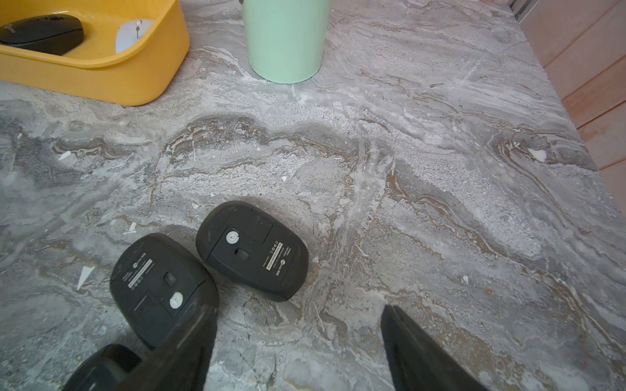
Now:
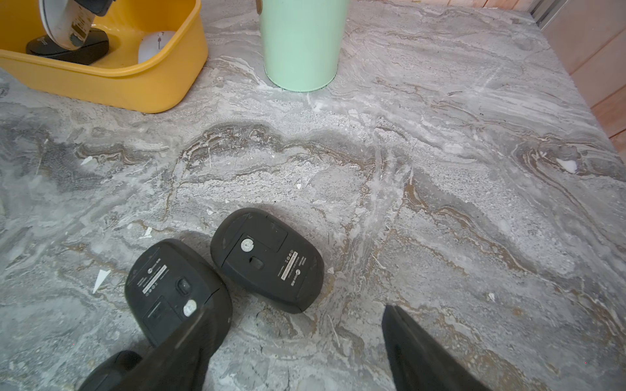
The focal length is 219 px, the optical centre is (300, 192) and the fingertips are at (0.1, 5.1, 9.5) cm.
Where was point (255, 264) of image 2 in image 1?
[240, 255]
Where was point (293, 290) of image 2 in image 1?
[278, 279]
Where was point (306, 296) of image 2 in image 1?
[291, 284]
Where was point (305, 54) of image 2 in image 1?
[288, 45]
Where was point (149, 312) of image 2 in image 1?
[135, 305]
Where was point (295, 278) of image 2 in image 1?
[280, 268]
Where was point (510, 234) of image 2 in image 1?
[484, 220]
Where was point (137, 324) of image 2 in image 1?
[124, 318]
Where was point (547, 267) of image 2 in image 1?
[516, 250]
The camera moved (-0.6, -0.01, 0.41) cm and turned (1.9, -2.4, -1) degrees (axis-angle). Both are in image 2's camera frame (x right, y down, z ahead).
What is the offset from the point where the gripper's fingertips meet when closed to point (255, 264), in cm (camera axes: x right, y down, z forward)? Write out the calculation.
Same point in image 1: (240, 255)
Lens distortion: small
Without the rotation = (240, 255) rotated by (-1.9, 2.4, 1) degrees = (248, 261)
Shift in x = 248 - 255 = -7 px, too small to triangulate
Estimated depth ≈ 17.8 cm
Right of the camera ≈ -3.7 cm
Down from the camera ≈ 5.4 cm
Offset = (right, down, depth) - fingertips = (-3.7, 5.4, 17.8) - (0.1, 5.1, 9.5) = (-3.8, 0.3, 8.3) cm
Is that point where the fingertips would close? no
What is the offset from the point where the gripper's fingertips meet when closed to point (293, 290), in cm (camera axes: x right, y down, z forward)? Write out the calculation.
Same point in image 1: (278, 279)
Lens distortion: small
Without the rotation = (278, 279) rotated by (-1.9, 2.4, 1) degrees = (285, 287)
Shift in x = 285 - 293 = -8 px, too small to triangulate
Estimated depth ≈ 17.3 cm
Right of the camera ≈ -0.5 cm
Down from the camera ≈ 7.2 cm
Offset = (right, down, depth) - fingertips = (-0.5, 7.2, 17.3) - (0.1, 5.1, 9.5) = (-0.6, 2.1, 7.8) cm
Is that point where the fingertips would close? no
